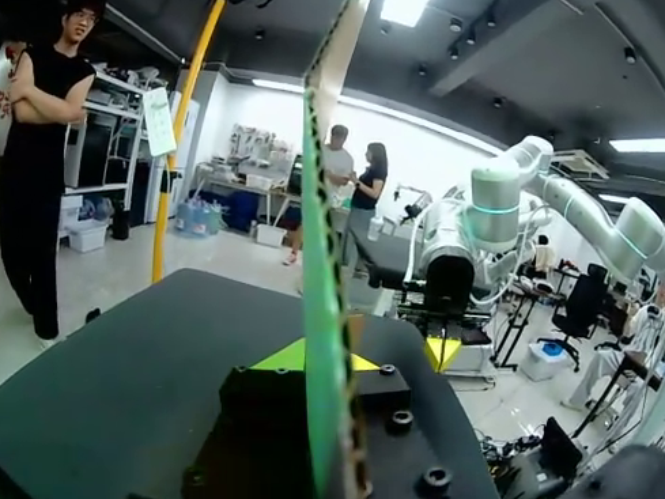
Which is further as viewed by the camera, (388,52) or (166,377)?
(388,52)

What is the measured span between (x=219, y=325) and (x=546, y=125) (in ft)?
19.466

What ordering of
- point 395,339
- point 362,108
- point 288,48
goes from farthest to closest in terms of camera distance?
point 362,108
point 288,48
point 395,339

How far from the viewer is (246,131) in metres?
4.524

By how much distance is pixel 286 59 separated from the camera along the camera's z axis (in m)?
3.905

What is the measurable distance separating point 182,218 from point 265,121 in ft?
7.526

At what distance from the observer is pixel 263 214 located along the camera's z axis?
4.480 metres

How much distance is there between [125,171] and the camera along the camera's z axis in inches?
107.54

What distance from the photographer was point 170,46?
313.5 cm

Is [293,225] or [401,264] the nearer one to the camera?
[401,264]

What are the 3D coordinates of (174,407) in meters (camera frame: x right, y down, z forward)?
(-0.202, 0.210, 0.293)

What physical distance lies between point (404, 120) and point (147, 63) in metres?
4.448

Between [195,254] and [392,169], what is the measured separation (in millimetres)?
3448

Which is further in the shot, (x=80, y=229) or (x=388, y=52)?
(x=388, y=52)

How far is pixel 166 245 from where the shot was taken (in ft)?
9.335

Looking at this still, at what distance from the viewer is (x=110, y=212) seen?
248.9 cm

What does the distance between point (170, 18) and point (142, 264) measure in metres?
3.407

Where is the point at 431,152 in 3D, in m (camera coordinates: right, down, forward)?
(1.796, -1.708, 4.730)

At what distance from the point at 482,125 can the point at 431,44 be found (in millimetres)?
1827

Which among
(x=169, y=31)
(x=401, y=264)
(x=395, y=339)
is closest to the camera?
(x=395, y=339)

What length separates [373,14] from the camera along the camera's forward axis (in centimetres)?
265.3

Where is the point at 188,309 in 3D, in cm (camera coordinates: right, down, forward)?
(-29.9, 12.8, 53.9)

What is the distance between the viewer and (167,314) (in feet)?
1.618
